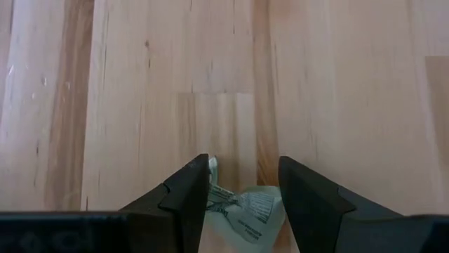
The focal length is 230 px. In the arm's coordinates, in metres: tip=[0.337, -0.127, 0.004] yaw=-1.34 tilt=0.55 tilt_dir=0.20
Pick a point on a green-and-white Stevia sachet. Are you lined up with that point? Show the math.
Green-and-white Stevia sachet: pixel (248, 211)
Where the gripper would land: (245, 168)
Gap right in the image ≈ 0.000 m
Gap up in the image ≈ -0.021 m
Image right, in the arm's axes = (cos(yaw), sin(yaw)) = (cos(-1.34), sin(-1.34)) = (0.229, -0.973)
Image up, in the arm's axes = (-sin(yaw), cos(yaw)) = (0.973, 0.229)
Move = gap right × image right + gap up × image up = 0.000 × (0.229, -0.973) + (-0.021) × (0.973, 0.229) = (-0.020, -0.005) m
Target = tip + move = (0.337, -0.127) + (-0.020, -0.005) = (0.317, -0.132) m
Length of the move = √((-0.020)² + (-0.005)²) = 0.021 m
Lined up (within 0.02 m)? 0.021 ≥ 0.02, so no
